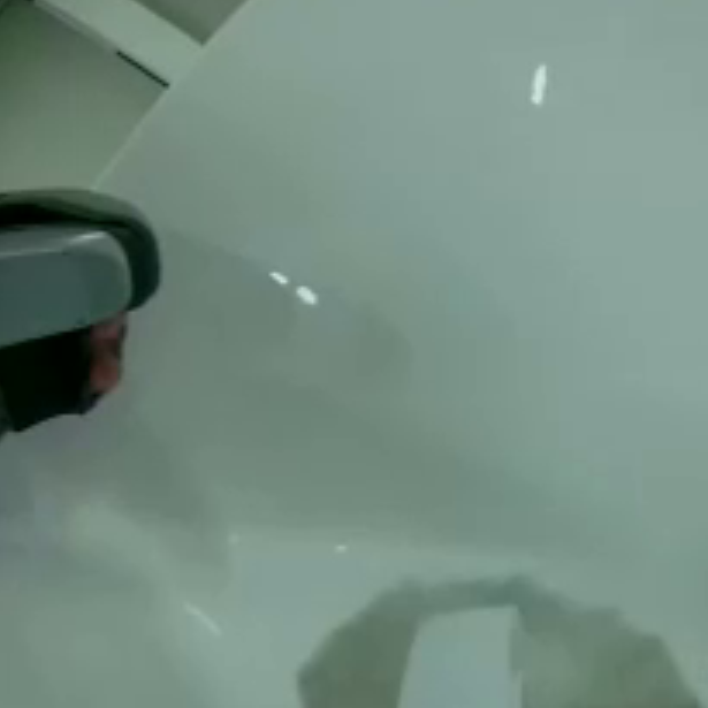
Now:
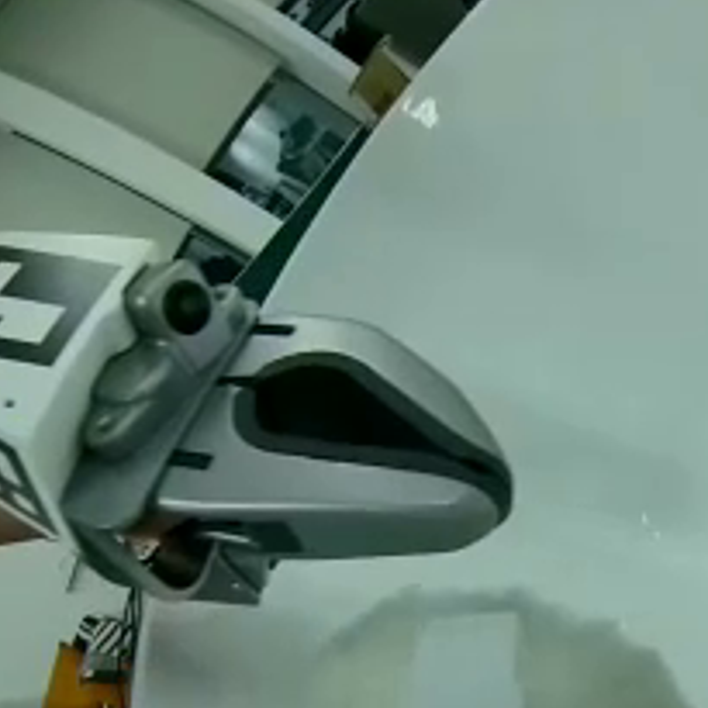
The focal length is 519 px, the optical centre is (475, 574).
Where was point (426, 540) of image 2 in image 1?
moved
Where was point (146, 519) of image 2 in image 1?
moved
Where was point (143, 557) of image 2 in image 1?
moved
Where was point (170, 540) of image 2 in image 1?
moved
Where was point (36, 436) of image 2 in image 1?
moved
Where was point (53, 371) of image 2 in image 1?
moved
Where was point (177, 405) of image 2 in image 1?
moved
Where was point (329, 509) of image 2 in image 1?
moved
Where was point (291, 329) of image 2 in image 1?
moved
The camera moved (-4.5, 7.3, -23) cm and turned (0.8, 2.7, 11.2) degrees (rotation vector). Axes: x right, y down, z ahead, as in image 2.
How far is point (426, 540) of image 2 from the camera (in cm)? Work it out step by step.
Same point in image 1: it moved, so can't triangulate
Depth by eye ≈ 16.0 cm
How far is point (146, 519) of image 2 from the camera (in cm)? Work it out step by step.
Same point in image 1: it moved, so can't triangulate
Depth by eye ≈ 14.9 cm
